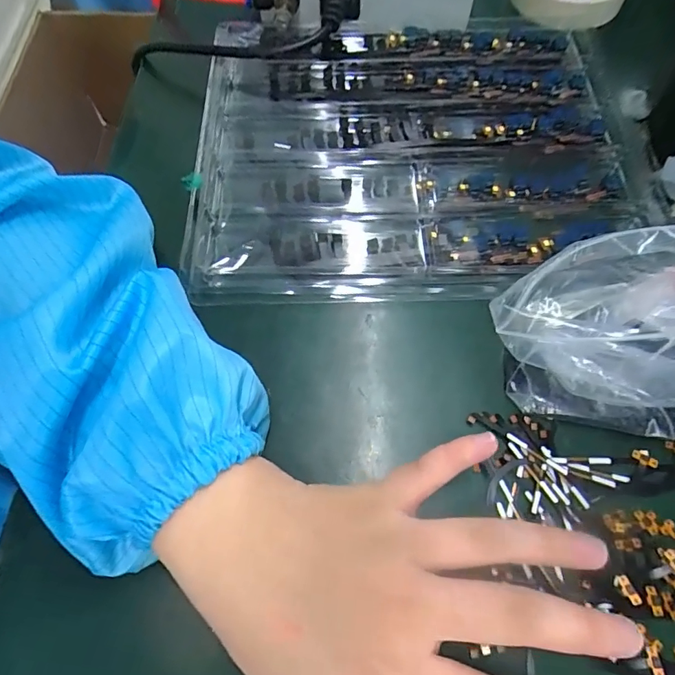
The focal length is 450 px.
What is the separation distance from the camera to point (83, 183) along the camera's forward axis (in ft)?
0.741

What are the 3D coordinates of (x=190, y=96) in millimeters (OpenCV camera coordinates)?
(-118, -192, 357)

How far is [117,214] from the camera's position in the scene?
23.4 cm

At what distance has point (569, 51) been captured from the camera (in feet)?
1.028

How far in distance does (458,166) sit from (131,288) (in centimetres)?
20.3

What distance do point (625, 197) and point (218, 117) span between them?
0.262 meters

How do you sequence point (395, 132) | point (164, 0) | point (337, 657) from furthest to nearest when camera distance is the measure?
point (164, 0), point (395, 132), point (337, 657)

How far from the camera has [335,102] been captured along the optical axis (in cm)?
29.1

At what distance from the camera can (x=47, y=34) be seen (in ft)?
2.386

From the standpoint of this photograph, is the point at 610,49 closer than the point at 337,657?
No

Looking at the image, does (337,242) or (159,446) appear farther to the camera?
(337,242)

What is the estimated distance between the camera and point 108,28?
27.41 inches

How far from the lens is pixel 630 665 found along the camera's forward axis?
7.32 inches

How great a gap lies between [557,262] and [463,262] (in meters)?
0.057

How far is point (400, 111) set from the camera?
293 mm

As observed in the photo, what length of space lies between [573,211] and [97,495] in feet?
0.941

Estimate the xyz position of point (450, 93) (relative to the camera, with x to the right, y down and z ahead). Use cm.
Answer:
(7.6, -16.4, 30.1)

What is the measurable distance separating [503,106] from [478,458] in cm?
24.0

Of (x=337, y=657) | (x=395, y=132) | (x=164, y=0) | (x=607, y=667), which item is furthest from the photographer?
(x=164, y=0)

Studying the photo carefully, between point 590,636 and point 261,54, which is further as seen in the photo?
point 261,54

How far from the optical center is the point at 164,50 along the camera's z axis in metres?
0.318

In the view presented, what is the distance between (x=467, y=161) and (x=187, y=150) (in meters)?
0.271

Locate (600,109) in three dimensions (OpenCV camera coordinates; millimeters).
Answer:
(174, -150, 297)
